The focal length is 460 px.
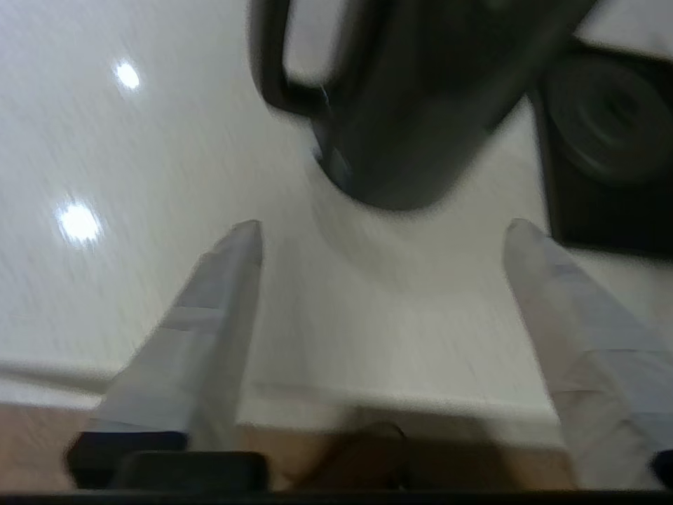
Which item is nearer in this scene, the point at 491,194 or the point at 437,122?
the point at 437,122

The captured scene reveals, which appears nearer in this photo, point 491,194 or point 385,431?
point 385,431

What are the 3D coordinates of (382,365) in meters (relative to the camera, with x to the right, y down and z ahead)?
(0.033, 0.082, 0.332)

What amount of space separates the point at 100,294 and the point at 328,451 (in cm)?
19.0

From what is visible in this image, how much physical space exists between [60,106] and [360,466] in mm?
351

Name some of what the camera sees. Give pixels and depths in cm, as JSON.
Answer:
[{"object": "kettle", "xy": [399, 104], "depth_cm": 26.2}]

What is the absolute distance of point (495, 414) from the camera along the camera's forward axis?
333 millimetres

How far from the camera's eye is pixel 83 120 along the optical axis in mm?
356

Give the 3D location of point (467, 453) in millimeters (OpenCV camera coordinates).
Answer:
(94, 144, 321)

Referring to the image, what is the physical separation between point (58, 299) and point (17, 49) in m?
0.214

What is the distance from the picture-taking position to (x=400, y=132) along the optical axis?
27.9 cm

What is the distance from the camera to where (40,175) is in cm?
33.6

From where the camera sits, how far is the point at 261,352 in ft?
1.051

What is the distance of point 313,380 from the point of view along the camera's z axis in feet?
1.052

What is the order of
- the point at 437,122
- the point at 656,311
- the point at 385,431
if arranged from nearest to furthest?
the point at 437,122, the point at 385,431, the point at 656,311

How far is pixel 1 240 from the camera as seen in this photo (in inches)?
12.46

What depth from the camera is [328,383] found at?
0.322 m

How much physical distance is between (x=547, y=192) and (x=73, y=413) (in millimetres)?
401
